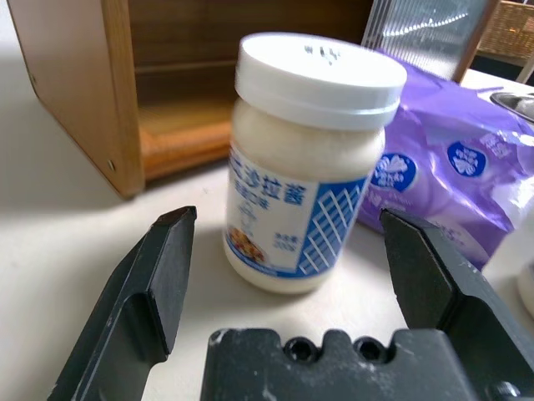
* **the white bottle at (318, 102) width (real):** 5 cm
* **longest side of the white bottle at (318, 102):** 11 cm
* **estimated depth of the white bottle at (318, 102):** 10 cm
